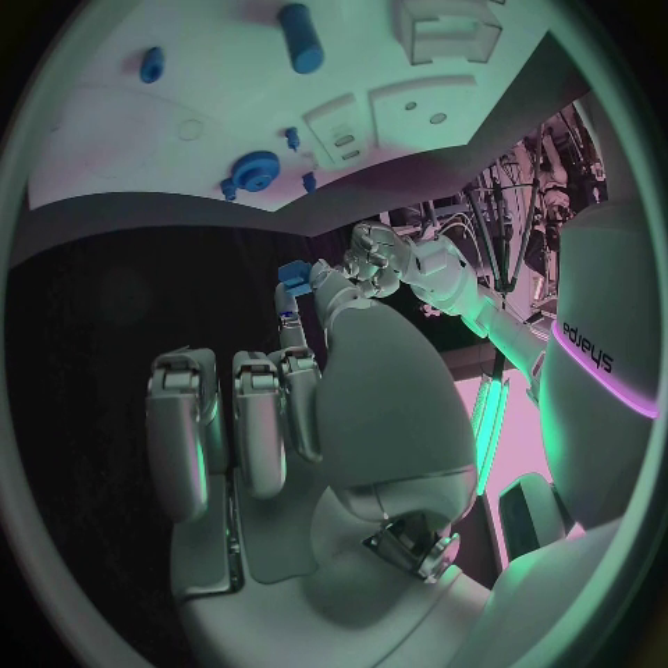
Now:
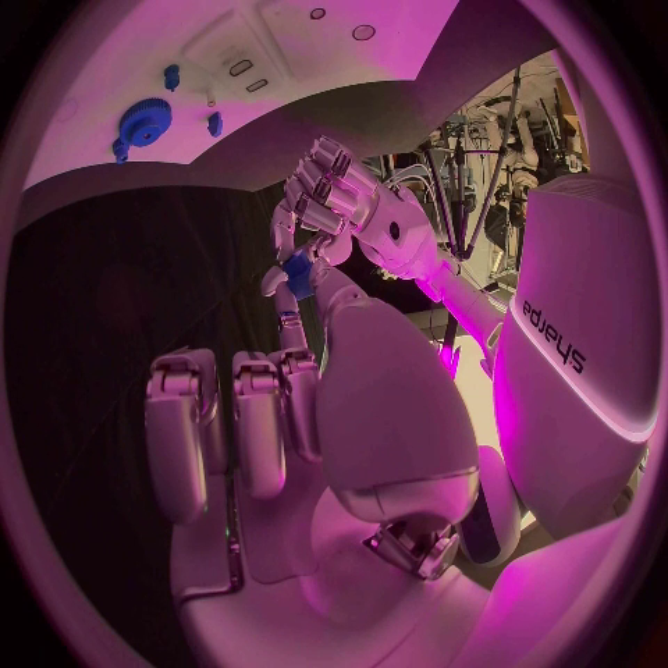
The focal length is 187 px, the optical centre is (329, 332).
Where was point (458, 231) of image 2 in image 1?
[501, 265]
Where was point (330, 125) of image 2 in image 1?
[392, 182]
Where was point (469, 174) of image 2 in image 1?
[505, 205]
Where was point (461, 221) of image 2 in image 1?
[503, 256]
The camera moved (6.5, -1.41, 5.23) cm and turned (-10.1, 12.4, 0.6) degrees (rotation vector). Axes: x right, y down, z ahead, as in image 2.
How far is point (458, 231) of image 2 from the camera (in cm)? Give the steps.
In image 1: (501, 265)
Lens distortion: too large to triangulate
Depth by eye ≈ 56.4 cm
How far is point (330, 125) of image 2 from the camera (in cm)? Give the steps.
In image 1: (392, 182)
Lens distortion: too large to triangulate
Depth by eye ≈ 29.0 cm
